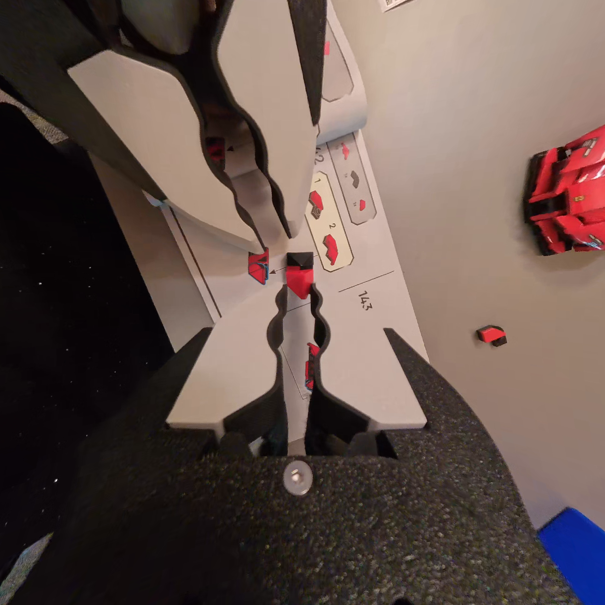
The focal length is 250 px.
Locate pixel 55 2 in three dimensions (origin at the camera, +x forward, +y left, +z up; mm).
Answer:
(62, 60, 73)

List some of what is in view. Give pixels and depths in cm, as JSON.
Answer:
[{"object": "brick", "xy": [298, 276], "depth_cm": 13.8}, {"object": "table", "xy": [475, 98], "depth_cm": 15.1}]

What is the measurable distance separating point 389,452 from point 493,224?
0.170 meters

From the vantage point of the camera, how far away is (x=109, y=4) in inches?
2.56

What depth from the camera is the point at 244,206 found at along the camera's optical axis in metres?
0.154

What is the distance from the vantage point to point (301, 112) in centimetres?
9.6

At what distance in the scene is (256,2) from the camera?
73 mm

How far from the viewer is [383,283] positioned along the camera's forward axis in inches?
6.59

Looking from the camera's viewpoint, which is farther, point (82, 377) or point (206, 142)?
point (82, 377)

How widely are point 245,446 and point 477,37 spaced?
23.4 cm

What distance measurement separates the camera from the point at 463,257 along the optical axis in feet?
0.549

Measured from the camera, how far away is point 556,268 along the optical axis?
0.172m

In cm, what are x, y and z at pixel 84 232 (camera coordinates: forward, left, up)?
(16.3, 14.0, 4.5)

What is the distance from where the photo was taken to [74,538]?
45mm

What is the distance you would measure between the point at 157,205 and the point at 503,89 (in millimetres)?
216

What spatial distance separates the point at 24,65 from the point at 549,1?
251 millimetres

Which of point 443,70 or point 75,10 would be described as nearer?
point 75,10

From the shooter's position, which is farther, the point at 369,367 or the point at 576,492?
the point at 576,492
